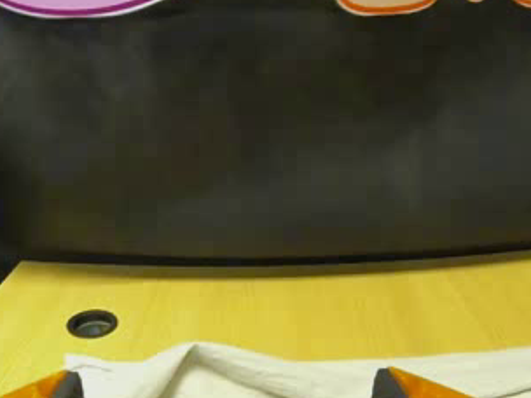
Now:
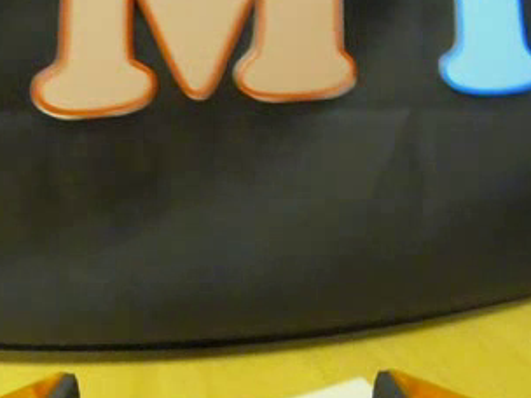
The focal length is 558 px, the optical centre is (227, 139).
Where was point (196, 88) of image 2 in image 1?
out of view
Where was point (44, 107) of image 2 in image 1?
[344, 3]
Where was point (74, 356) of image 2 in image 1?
[328, 270]
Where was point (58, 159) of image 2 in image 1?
[339, 61]
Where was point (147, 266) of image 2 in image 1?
[419, 171]
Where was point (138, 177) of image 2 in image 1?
[420, 80]
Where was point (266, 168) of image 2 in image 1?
[530, 76]
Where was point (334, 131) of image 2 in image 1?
out of view
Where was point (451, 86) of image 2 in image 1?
out of view
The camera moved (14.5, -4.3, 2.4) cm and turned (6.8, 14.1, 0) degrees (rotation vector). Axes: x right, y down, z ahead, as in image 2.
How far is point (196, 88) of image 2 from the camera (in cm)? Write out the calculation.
Same point in image 1: out of view, so can't triangulate
Depth ≈ 54.0 cm
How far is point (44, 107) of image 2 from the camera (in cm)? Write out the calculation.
Same point in image 1: (344, 3)
Lens distortion: too large to triangulate
Depth ≈ 49.8 cm
